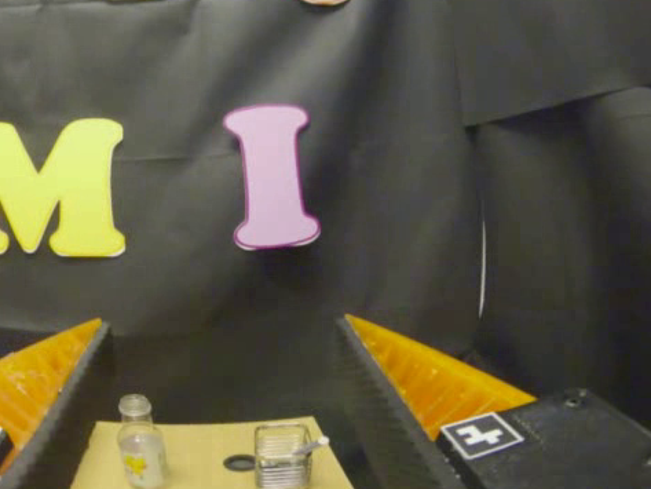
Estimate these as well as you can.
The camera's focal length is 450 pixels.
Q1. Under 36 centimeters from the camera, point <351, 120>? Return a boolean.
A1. False

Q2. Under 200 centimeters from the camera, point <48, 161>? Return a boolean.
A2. True

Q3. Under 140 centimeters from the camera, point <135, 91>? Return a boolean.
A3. True

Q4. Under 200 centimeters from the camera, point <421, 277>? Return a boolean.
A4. True

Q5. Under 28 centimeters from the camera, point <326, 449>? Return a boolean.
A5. False

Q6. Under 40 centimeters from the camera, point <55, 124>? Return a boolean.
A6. False

